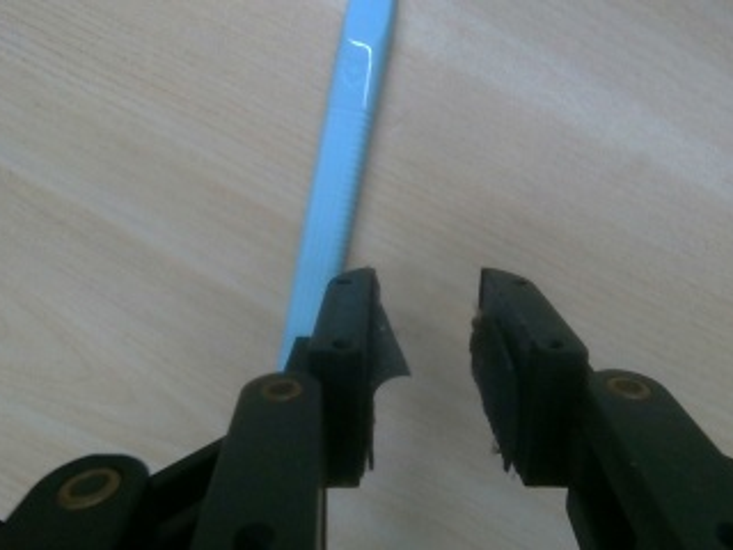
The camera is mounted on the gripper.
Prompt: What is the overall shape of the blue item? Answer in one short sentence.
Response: It is a long, narrow stick shape.

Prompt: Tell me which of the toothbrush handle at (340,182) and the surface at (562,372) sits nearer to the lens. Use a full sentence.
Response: Of the toothbrush handle at (340,182) and the surface at (562,372), the lower depth value goes to the surface at (562,372).

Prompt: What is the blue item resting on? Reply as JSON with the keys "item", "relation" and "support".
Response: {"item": "blue item", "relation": "on", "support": "pale wood-grain surface"}

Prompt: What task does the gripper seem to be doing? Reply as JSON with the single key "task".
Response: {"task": "reaching with open jaws, apparently to pick up the blue item"}

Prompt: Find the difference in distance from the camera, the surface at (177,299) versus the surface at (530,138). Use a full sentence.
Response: Taking the surface at (530,138) as the reference, the surface at (177,299) is farther away by 0.9 in.

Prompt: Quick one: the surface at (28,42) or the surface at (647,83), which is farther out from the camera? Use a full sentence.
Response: When the surface at (647,83) and the surface at (28,42) are compared by camera distance, the farther is the surface at (28,42).

